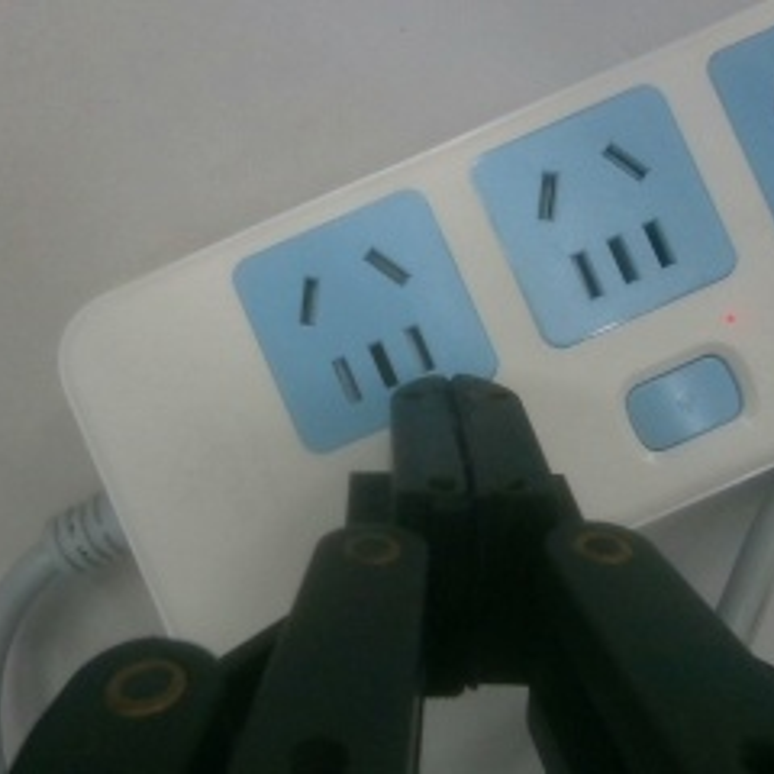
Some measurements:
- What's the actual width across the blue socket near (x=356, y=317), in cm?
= 3.3
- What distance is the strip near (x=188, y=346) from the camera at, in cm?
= 11.4
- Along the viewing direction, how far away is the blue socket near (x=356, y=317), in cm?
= 11.3
